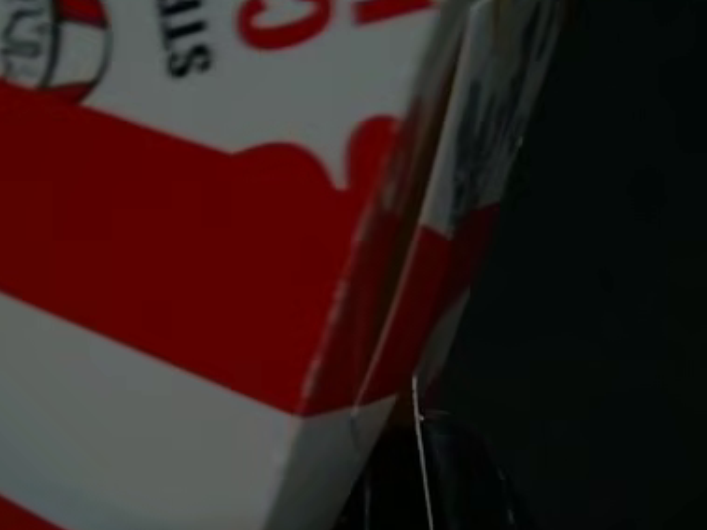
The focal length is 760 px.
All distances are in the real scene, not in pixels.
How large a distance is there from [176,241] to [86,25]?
0.025 meters

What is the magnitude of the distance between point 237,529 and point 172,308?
2.1cm

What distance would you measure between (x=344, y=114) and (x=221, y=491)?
35mm

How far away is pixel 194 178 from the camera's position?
7.0 centimetres

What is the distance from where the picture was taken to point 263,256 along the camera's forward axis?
67 millimetres

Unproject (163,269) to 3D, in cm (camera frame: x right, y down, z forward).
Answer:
(-1.8, 0.0, 7.1)

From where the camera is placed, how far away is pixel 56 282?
7.6 centimetres

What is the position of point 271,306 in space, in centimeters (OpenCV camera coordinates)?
(-0.7, 0.4, 6.7)

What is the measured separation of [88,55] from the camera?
0.077 meters

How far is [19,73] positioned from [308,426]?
49 millimetres

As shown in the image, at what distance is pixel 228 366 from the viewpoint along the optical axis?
0.068 m

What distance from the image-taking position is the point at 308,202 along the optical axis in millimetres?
66

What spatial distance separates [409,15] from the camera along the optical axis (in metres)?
0.067

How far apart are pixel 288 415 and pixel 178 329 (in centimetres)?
1.3

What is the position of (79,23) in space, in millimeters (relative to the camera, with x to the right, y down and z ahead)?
(-28, -24, 77)

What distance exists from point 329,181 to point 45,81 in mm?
35

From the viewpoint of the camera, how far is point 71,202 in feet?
0.256

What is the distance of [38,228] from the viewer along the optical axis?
0.256 feet
